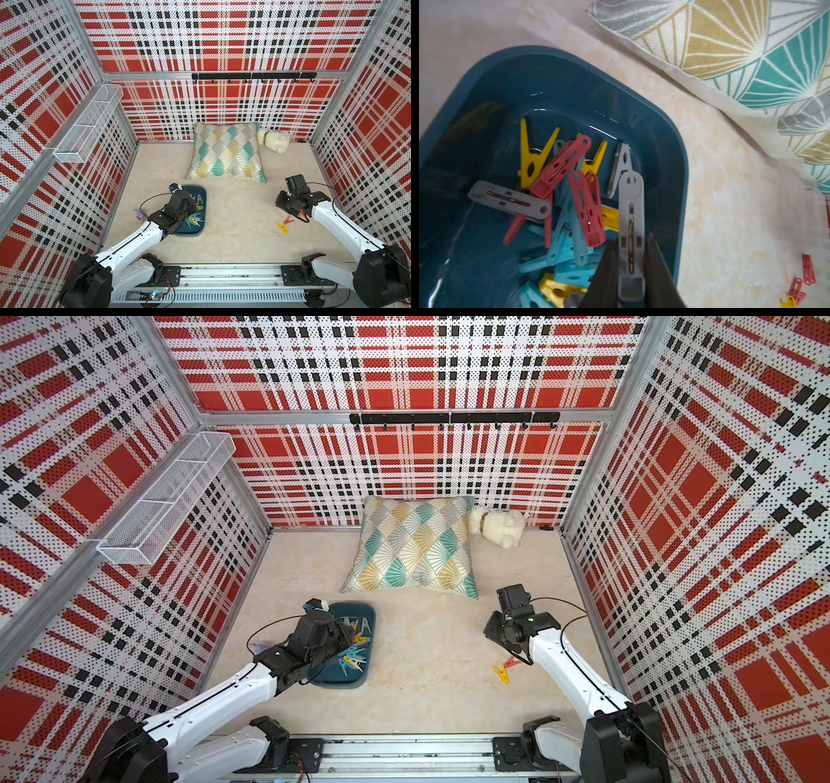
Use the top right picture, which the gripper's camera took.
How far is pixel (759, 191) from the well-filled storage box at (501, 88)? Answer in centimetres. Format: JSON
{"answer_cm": 42.2}

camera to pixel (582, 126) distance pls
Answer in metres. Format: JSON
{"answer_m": 0.176}

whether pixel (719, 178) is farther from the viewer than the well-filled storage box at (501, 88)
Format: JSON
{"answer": true}

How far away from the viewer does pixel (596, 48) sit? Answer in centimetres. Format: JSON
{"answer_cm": 20.5}

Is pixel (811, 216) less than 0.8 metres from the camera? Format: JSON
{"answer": true}

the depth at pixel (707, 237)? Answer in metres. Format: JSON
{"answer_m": 0.246}

